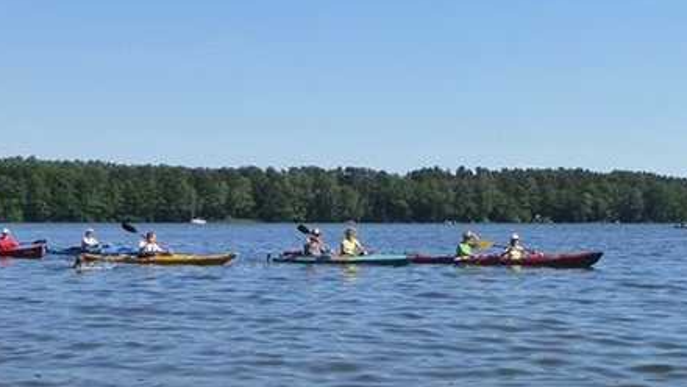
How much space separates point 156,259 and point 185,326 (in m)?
19.3

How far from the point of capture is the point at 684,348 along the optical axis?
17.2 meters

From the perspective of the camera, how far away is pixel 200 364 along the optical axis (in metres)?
15.0

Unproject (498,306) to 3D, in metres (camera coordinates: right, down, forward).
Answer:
(3.17, 2.32, 24.82)

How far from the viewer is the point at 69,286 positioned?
31.1 meters

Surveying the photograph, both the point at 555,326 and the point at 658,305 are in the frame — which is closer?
the point at 555,326

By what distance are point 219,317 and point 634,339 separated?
24.8 ft

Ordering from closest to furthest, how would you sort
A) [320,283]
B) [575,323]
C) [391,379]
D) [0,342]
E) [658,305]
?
[391,379] < [0,342] < [575,323] < [658,305] < [320,283]

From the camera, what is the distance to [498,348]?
1691 centimetres

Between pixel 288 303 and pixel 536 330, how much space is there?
7359mm

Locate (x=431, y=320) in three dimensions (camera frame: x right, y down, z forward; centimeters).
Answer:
(156, 225, 2141)

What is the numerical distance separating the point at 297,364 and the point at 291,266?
26.3 m

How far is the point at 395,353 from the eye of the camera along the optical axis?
1628cm

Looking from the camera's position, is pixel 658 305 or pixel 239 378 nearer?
pixel 239 378

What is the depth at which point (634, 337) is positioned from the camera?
18681 millimetres

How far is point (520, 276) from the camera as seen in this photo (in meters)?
35.6

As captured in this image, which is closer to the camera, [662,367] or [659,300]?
[662,367]

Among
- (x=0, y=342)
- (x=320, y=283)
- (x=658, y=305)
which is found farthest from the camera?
(x=320, y=283)

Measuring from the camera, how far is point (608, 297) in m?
28.2

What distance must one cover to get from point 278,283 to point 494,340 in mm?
15299

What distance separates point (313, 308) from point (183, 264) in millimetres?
15951

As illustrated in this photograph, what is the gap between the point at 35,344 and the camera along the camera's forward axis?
684 inches

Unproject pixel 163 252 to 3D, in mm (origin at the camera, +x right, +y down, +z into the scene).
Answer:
(-6015, 1954, 39919)
